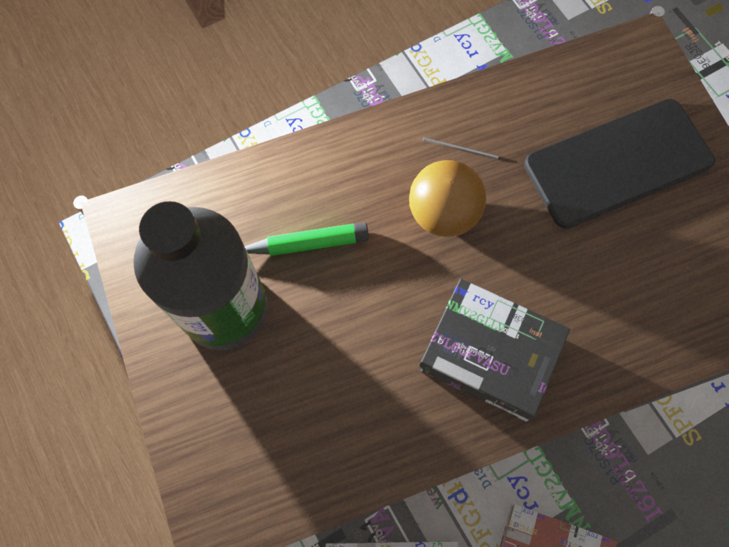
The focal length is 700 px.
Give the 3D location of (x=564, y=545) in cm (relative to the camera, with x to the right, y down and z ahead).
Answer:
(25.4, 34.6, 89.5)

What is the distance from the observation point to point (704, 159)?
556 millimetres

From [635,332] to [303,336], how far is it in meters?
0.24

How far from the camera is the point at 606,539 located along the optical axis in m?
0.90

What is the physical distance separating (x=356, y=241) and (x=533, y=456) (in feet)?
1.81

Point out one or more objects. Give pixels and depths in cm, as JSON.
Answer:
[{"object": "ball", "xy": [447, 198], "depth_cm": 49.5}]

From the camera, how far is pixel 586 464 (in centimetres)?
95.0

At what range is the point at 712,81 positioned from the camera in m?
1.14

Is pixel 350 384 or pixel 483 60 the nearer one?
pixel 350 384

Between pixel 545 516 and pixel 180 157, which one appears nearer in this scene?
pixel 545 516

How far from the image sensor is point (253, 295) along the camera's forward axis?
18.43 inches

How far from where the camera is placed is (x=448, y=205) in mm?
496

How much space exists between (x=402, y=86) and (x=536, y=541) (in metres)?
0.70

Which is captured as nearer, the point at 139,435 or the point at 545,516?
the point at 545,516

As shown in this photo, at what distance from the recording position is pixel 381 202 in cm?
55.3

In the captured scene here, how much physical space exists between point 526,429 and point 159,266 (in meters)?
0.28

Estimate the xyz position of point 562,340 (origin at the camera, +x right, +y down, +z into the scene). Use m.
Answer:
(0.138, 0.046, 0.490)

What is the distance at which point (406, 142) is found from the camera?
0.57m
